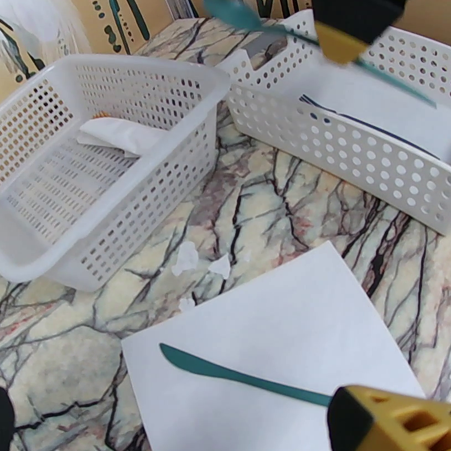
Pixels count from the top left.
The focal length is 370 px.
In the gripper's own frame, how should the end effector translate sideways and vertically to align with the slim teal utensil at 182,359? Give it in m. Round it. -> To line the gripper up with the slim teal utensil at 182,359 in its own frame, it should move 0.02m to the right and 0.14m down.
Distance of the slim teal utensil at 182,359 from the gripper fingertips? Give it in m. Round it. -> Estimated at 0.20m.
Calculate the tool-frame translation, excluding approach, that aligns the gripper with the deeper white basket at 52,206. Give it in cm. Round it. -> It's 13cm to the left and 10cm down in the gripper's frame.
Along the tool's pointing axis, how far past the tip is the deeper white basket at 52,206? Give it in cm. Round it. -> 36cm or so.
